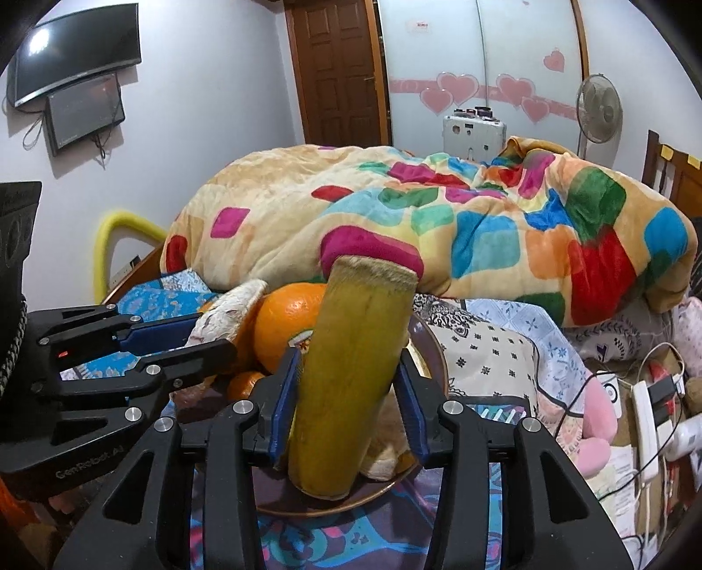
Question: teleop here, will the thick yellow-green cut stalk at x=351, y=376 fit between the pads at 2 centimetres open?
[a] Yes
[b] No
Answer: [b]

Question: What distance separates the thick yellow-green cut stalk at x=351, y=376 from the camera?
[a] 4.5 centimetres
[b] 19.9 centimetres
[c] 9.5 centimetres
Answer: [c]

